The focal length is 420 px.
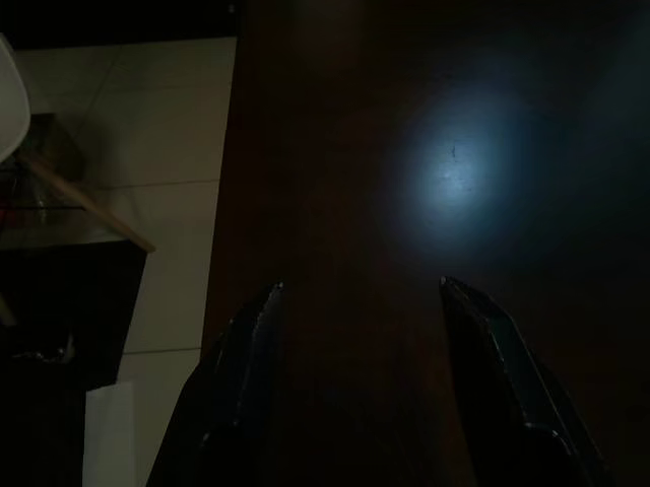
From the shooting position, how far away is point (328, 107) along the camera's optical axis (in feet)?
0.836

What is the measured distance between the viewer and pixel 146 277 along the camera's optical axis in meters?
0.978

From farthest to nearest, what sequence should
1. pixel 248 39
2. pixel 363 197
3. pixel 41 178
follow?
pixel 41 178 > pixel 248 39 > pixel 363 197

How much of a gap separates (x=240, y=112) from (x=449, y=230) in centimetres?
14.9

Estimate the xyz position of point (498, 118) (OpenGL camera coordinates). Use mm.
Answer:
(101, 74, -246)

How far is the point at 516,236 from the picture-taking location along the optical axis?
0.186 meters

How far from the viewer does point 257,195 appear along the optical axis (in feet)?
0.684

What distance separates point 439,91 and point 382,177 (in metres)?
0.090

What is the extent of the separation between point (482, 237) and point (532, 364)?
118 mm

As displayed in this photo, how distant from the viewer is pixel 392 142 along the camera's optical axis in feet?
0.762

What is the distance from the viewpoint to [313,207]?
0.663 ft

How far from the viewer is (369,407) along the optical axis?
140mm

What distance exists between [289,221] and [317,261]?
27 millimetres

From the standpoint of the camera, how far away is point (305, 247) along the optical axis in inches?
7.34

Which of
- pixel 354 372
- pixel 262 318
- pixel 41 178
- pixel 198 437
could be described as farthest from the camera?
pixel 41 178

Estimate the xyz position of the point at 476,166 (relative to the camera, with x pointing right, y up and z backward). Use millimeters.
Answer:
(78, 40, -218)

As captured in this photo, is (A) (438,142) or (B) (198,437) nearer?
(B) (198,437)

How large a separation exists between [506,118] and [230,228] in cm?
17.4

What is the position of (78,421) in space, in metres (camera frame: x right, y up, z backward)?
(-0.486, -0.350, -0.806)

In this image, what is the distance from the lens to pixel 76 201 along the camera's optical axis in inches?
34.09

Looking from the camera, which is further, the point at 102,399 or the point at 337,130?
the point at 102,399

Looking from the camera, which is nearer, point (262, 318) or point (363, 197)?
point (262, 318)

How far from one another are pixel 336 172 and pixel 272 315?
0.132 metres
